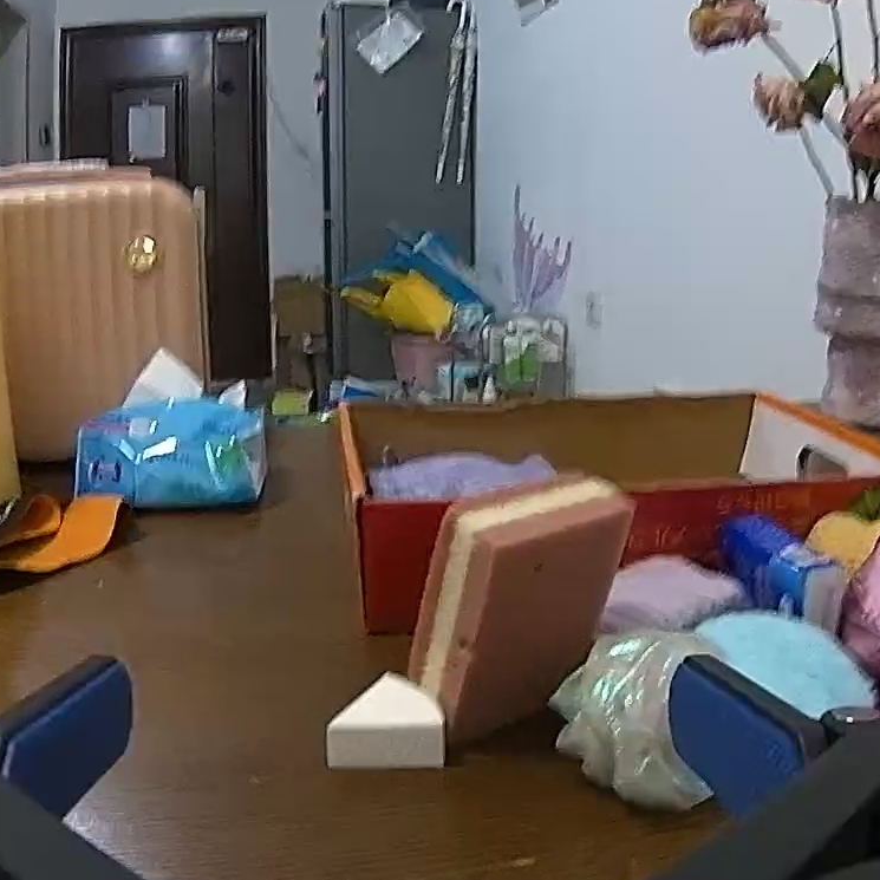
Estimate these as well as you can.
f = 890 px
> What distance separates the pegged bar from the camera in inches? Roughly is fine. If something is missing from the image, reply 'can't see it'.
can't see it
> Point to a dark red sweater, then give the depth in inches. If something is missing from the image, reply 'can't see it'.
can't see it
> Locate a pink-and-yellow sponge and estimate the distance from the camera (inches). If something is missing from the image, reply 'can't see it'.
x=527, y=606, 12 inches
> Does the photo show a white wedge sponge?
yes
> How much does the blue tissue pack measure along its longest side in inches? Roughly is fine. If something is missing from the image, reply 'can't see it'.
5 inches
